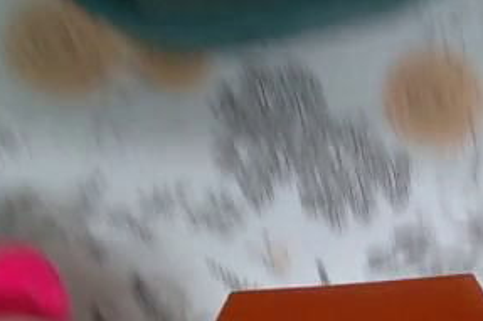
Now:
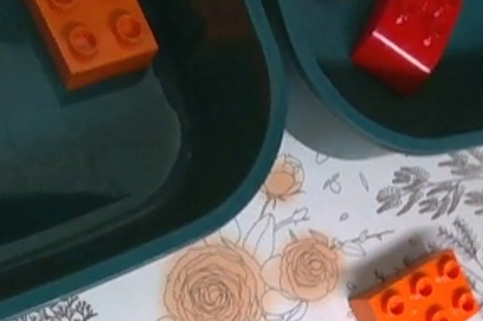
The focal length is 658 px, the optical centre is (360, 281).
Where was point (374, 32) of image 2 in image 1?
out of view
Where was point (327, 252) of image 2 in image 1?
out of view
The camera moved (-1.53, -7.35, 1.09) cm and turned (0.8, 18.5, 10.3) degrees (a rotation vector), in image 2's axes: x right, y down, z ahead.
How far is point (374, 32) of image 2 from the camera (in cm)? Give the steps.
In image 1: out of view, so can't triangulate
Depth by eye ≈ 27.4 cm
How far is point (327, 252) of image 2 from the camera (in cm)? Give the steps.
In image 1: out of view, so can't triangulate
Depth by eye ≈ 28.0 cm
